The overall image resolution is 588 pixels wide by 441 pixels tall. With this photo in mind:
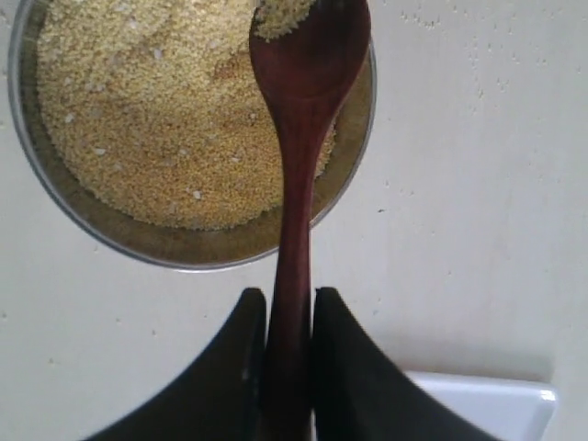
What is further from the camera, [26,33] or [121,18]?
[121,18]

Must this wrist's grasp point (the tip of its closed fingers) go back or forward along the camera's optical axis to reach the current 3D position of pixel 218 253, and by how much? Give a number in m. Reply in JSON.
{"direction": "forward", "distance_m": 0.076}

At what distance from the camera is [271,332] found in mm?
98

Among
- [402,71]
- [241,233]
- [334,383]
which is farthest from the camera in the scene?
[402,71]

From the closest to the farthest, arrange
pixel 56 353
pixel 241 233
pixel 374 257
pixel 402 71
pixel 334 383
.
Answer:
pixel 334 383, pixel 241 233, pixel 56 353, pixel 402 71, pixel 374 257

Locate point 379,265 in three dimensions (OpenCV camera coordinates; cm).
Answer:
(6.1, 4.4, 31.4)

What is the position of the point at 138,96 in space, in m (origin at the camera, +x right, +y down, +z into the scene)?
(-0.061, -0.042, 0.181)

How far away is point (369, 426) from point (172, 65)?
15.6 cm

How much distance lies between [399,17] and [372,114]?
102mm

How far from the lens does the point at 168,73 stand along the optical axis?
0.595ft

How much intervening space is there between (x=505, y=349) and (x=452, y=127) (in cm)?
22.0

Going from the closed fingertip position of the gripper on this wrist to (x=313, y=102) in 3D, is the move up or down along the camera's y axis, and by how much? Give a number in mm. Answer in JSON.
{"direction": "up", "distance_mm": 58}

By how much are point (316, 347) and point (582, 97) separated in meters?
0.357

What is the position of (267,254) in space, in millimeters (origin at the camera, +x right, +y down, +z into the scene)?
(-11, 23, 196)

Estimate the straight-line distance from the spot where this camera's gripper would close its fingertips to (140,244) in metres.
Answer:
0.084

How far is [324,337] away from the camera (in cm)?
9.5

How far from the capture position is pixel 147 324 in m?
0.251

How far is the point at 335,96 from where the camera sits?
0.122 m

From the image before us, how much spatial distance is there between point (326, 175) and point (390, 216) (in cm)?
10.6

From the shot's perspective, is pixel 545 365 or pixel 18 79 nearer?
pixel 18 79

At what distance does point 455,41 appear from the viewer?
29.1 cm

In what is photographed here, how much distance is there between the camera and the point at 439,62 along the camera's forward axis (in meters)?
0.290

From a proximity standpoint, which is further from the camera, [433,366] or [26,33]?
[433,366]

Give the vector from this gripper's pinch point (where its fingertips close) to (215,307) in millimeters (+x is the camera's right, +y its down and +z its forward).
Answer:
(-45, 31, 147)

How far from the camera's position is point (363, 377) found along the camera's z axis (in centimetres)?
7.9

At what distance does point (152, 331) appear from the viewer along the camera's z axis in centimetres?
25.4

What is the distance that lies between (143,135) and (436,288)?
9.84 inches
